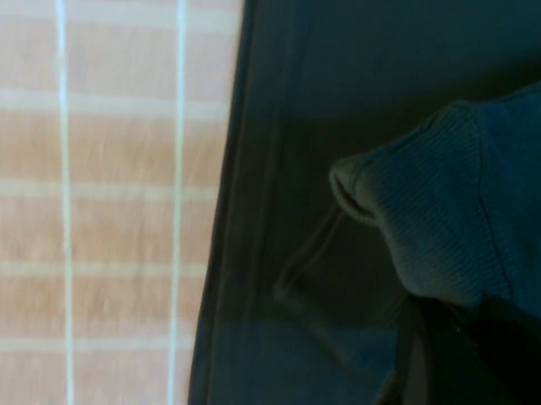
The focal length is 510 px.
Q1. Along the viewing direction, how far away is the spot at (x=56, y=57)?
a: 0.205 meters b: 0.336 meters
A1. a

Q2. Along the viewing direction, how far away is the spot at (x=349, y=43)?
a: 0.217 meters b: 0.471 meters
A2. a

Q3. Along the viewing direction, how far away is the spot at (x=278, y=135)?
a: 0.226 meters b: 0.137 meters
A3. a

